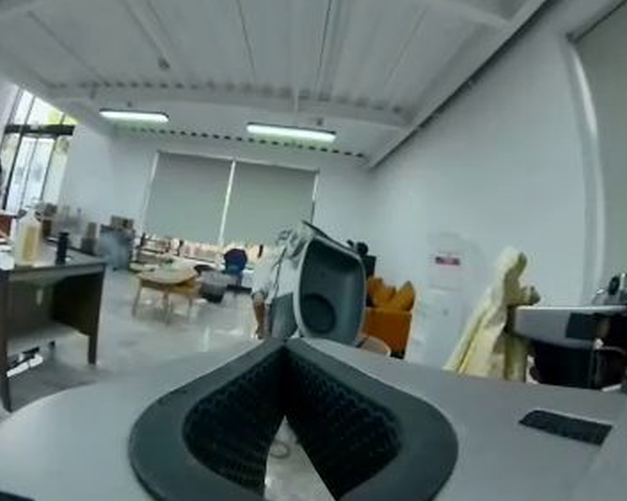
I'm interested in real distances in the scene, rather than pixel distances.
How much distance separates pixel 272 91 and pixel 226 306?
303.9 cm

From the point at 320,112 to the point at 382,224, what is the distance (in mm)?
2018

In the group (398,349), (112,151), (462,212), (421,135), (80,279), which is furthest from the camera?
(112,151)

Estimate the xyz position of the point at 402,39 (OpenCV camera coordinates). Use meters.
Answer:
(0.828, -1.785, 1.883)

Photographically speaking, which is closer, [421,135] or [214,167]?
[421,135]

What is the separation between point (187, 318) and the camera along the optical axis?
2.979 m

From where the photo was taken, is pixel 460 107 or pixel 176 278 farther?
pixel 176 278

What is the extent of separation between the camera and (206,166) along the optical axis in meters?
4.171

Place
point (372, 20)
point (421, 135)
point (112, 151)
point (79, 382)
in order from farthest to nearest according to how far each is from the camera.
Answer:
point (112, 151) → point (421, 135) → point (372, 20) → point (79, 382)

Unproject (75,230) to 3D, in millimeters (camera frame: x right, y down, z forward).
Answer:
(-4273, -229, 3793)

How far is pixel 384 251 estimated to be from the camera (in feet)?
13.464

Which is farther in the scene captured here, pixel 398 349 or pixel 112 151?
pixel 112 151

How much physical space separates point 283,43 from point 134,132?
3451 mm

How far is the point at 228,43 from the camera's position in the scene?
6.775 feet

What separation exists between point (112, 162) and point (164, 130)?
1.113 metres

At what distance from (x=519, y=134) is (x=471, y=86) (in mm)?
886

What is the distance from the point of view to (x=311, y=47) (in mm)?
2101

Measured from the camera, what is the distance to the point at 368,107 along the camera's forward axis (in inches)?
122.87

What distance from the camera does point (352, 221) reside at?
4621mm

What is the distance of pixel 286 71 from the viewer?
8.259 ft

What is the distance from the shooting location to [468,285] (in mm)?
2148

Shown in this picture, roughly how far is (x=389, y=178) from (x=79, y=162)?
5.537 m

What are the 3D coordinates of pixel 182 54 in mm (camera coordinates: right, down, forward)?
(-1381, -2083, 2196)
